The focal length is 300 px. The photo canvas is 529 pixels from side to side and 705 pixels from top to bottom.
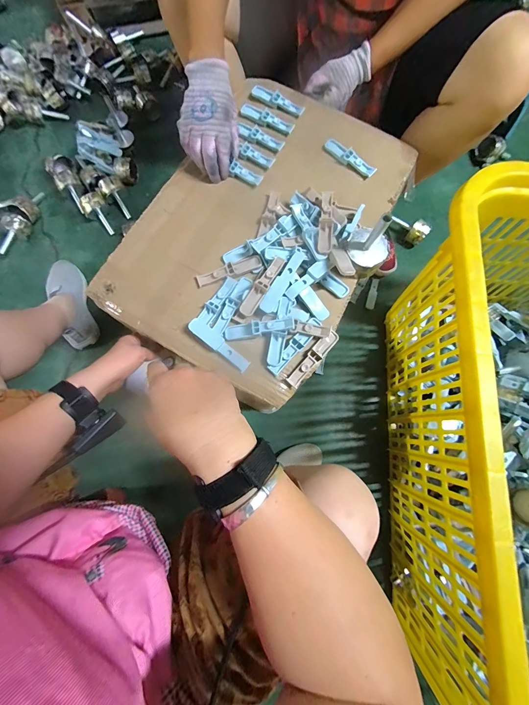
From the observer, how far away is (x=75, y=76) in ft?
2.977

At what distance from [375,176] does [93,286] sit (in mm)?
492

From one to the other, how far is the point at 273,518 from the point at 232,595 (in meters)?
0.124

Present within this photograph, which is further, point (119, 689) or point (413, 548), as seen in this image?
point (413, 548)

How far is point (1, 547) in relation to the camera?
1.016 feet

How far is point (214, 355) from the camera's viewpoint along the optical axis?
1.402 feet

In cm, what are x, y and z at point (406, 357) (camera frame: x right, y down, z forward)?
(28.5, 0.9, 60.3)

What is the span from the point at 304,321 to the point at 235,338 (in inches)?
4.02

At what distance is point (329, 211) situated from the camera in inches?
17.52

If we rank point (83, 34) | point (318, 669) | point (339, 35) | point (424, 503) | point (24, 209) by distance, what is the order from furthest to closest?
1. point (83, 34)
2. point (24, 209)
3. point (339, 35)
4. point (424, 503)
5. point (318, 669)

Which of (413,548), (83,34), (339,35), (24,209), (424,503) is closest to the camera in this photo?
(424,503)

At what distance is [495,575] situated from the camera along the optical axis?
0.965 ft

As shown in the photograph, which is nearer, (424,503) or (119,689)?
(119,689)

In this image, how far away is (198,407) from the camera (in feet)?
0.778

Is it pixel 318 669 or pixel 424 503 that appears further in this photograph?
pixel 424 503

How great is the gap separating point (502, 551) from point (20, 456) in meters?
0.525

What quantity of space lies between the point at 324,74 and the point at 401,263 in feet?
1.556

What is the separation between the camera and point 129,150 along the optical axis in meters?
0.861

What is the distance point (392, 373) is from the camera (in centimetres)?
70.1

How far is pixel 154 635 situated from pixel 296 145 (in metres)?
0.688

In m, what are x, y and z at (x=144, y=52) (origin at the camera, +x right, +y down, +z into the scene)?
(-0.369, -0.926, 0.925)

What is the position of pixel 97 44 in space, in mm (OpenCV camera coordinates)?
(-503, -927, 903)

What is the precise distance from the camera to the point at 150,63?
3.021 feet
